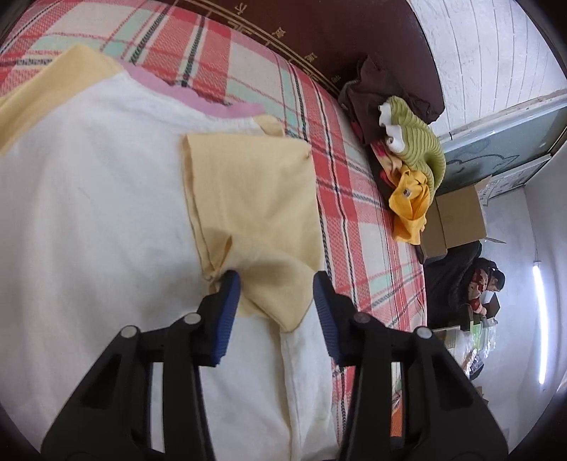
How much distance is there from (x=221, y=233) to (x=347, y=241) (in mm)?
163

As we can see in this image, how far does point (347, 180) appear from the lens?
0.911 ft

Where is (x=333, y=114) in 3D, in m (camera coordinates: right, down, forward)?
(0.090, -0.173, 0.303)

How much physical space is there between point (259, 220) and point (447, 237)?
1.29m

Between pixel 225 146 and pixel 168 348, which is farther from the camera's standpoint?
pixel 225 146

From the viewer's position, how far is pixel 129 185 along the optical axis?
0.10 m

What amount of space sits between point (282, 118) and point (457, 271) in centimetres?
173.7

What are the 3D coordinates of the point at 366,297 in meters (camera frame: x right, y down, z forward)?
(0.113, 0.091, 0.247)

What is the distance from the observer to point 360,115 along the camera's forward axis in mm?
305

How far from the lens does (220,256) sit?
123 mm

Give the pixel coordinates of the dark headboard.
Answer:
(319, 38)

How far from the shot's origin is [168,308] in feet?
0.32

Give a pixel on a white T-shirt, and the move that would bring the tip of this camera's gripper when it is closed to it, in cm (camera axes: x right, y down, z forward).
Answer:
[92, 220], offset (-9.1, -3.7, -5.1)

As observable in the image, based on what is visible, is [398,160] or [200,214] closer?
[200,214]

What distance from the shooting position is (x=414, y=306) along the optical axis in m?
0.40

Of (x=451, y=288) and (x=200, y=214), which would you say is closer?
(x=200, y=214)

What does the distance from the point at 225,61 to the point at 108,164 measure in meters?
0.17

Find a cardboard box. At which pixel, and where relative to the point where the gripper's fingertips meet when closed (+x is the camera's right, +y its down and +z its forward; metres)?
(457, 220), offset (1.024, -0.062, 0.790)

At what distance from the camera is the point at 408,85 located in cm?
34.0

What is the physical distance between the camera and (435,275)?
1.35 metres

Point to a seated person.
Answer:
[486, 283]
